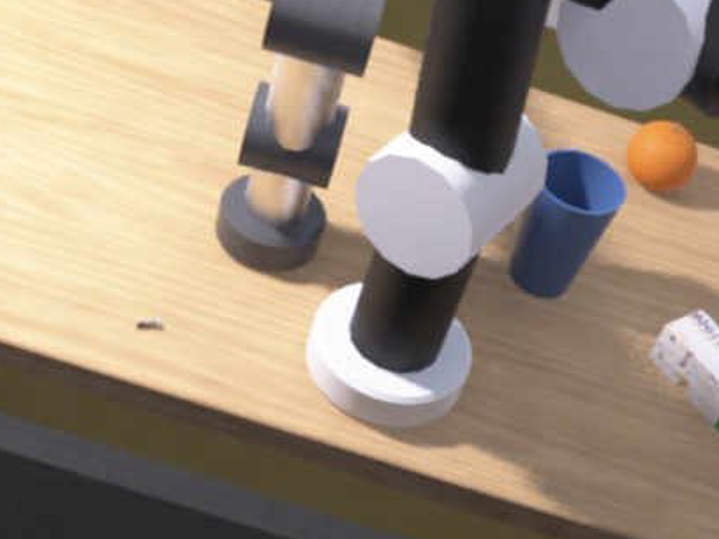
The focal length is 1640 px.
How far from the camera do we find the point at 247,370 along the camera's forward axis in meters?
1.231

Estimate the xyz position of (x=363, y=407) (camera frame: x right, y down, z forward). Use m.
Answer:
(0.003, 0.102, 1.209)

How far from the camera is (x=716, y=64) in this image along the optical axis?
3.219 ft

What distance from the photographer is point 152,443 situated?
2.315 metres

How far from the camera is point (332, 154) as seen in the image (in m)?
1.233

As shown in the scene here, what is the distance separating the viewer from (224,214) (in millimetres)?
1298

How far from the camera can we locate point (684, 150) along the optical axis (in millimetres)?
1462

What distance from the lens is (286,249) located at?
50.78 inches

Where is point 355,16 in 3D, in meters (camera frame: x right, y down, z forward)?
(-0.003, -0.166, 1.085)

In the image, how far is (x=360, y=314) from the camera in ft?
3.958

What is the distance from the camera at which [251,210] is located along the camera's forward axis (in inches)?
51.03
